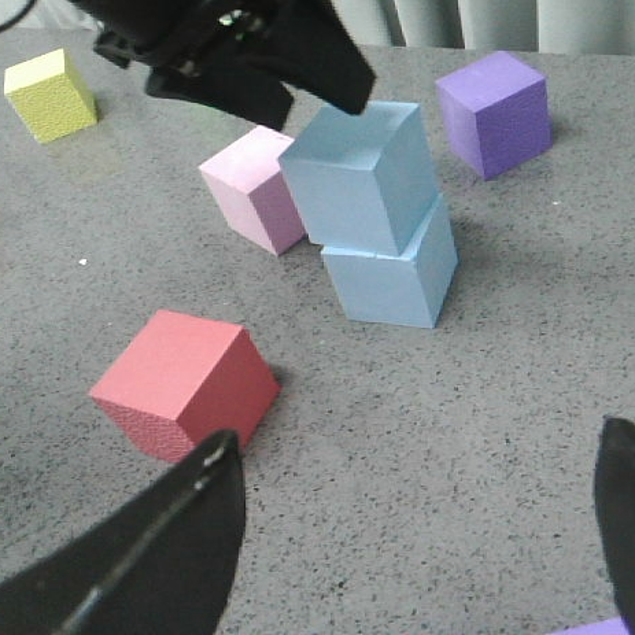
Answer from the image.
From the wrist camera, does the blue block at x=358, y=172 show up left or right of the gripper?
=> left
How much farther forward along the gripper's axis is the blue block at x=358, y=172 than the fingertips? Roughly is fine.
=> 24 centimetres
